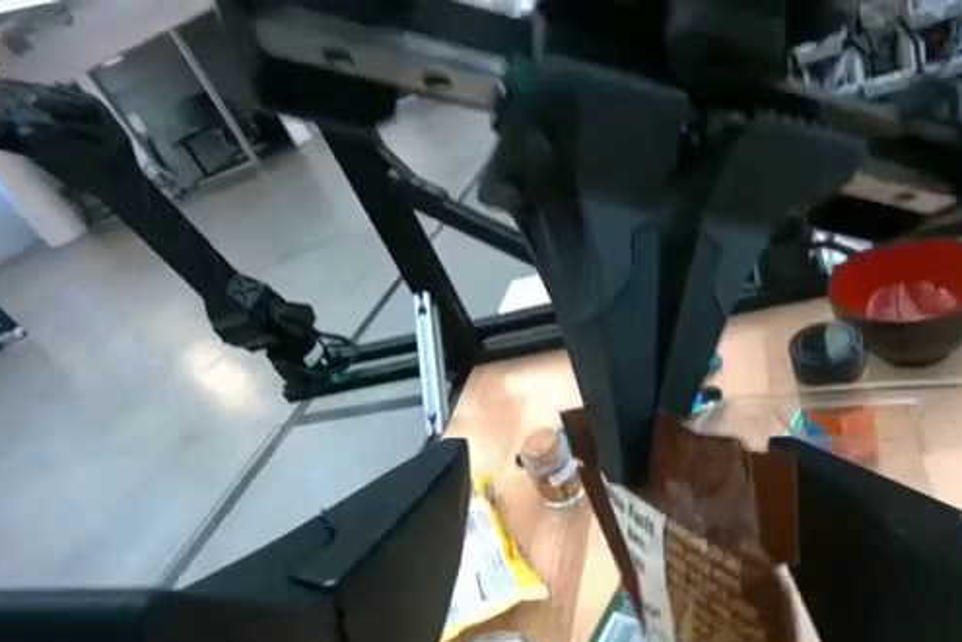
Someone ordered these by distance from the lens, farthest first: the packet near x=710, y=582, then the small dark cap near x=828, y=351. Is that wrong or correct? wrong
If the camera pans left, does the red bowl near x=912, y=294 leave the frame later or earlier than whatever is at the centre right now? earlier
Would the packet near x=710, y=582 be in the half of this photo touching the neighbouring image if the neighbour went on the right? yes
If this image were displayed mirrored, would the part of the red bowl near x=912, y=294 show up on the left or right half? left
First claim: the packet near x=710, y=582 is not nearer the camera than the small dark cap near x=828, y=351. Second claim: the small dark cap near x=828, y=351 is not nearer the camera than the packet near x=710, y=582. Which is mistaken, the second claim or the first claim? the first claim
